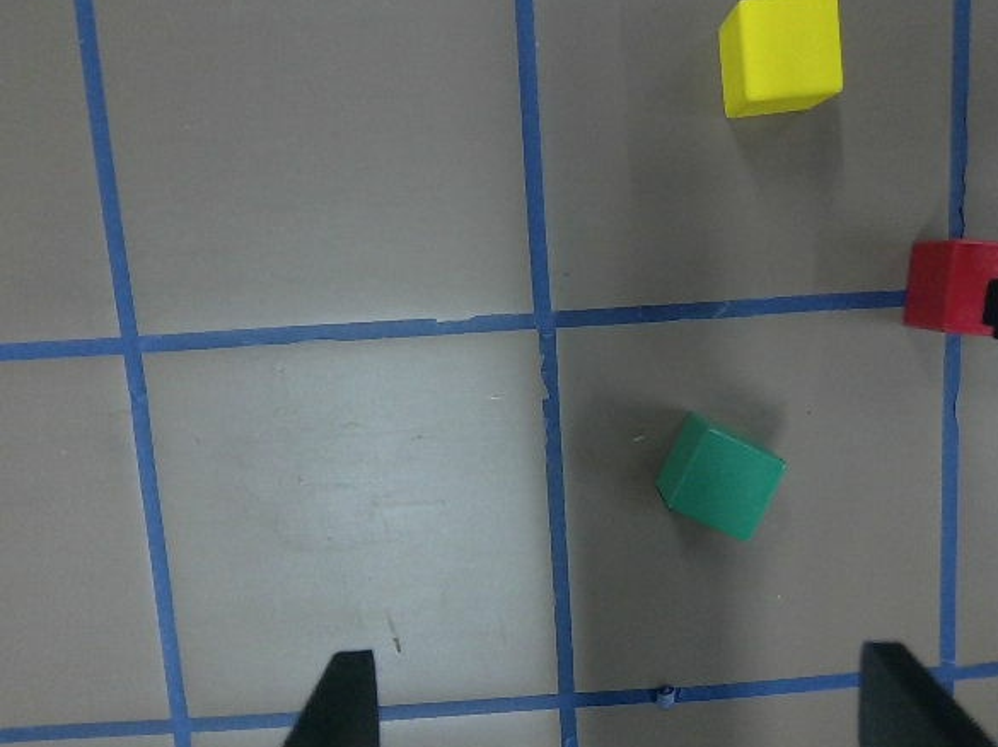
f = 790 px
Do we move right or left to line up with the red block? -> right
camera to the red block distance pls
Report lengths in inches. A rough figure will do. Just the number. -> 16
